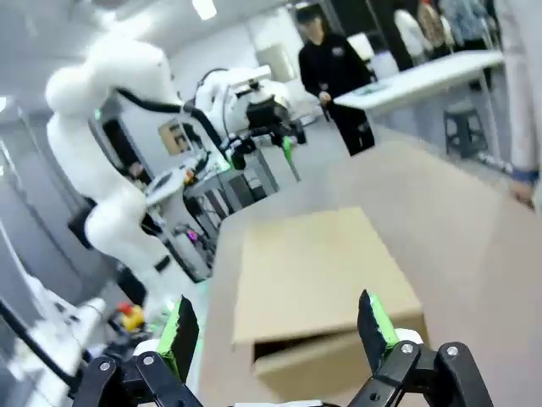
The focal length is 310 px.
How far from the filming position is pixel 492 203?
17.10 inches

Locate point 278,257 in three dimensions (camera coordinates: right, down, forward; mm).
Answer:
(9, 57, 378)

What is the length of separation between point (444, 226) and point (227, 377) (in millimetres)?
416

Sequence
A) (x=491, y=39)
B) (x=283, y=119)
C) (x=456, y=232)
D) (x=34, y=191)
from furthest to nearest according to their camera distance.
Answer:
(x=491, y=39)
(x=34, y=191)
(x=283, y=119)
(x=456, y=232)

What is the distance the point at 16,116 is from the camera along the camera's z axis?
8.628ft

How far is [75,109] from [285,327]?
674mm

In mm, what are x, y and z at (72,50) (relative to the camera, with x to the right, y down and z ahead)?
(-2091, -1694, 2470)

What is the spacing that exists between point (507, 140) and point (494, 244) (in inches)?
104.09

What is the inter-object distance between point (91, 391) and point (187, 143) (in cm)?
312.4

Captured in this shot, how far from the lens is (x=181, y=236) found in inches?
92.25

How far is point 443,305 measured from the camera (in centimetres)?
33.6

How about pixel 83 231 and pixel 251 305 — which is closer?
pixel 251 305

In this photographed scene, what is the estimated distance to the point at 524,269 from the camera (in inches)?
11.76

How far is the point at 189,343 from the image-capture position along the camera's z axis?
0.127m

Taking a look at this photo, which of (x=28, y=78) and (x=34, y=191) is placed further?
(x=34, y=191)

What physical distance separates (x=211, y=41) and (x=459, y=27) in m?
4.441

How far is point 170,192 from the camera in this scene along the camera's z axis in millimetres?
2180

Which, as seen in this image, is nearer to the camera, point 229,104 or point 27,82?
point 229,104

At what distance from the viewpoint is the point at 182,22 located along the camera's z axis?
3.768m

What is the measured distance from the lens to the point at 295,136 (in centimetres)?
53.1

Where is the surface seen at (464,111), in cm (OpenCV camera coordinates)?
(164.3, -84.3, 216.8)

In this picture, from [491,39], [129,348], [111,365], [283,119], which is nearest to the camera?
[111,365]

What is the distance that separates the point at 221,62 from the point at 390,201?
18.727 ft
